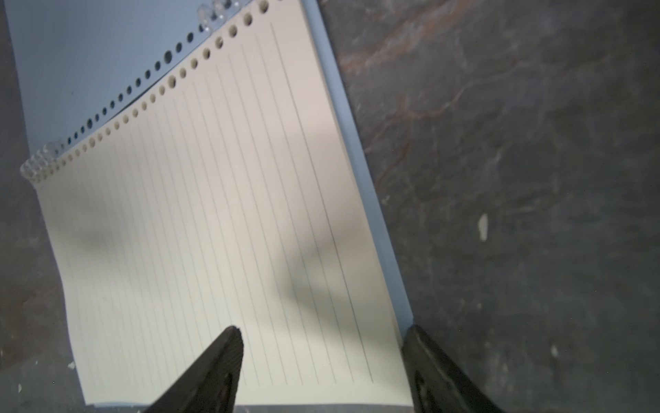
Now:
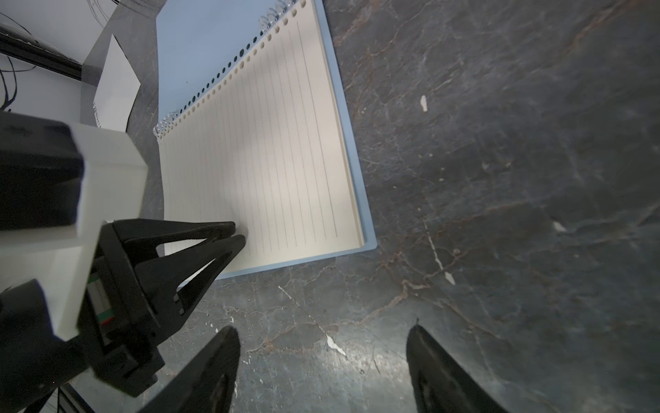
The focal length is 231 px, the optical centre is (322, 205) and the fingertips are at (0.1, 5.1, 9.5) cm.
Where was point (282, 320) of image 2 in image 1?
out of view
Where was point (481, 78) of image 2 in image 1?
[581, 225]
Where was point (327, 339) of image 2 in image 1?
out of view
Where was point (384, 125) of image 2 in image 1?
[414, 235]
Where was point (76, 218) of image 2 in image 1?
out of view
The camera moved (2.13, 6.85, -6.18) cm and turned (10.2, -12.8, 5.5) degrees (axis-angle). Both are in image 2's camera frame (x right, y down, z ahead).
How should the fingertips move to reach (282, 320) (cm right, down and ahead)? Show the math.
Same point in image 1: out of view, so can't triangulate
Depth by eye: about 17.9 cm
Right of the camera: about -3.1 cm
Down from the camera: about 8.3 cm
From the fingertips = (right, down, depth) - fingertips = (-3.1, 8.3, 17.9) - (0.1, 5.1, 9.5) = (-3.2, 3.2, 8.4) cm
Between the fingers? no
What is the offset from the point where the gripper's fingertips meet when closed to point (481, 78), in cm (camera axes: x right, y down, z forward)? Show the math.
Same point in image 1: (581, 225)
Lens distortion: small
Corrected for the turn = (581, 225) rotated by (-10.2, 12.8, -5.5) degrees = (755, 245)
Disparity in x = 755 - 481 = 274 px
Pixels from centre = 755 - 322 = 433 px
Depth = (focal length * move right - pixels from centre * move ahead) / disparity = (231 * 2.13 - 433 * (-6.18)) / 274 = (492.03 - (-2675.94)) / 274 = 3167.97 / 274 = 11.6 cm
Right of the camera: about 8.0 cm
Down from the camera: about -6.0 cm
From the fingertips = (right, down, depth) - fingertips = (8.0, -6.0, 11.6) - (0.1, 5.1, 9.5) = (7.9, -11.1, 2.1) cm
Between the fingers? no
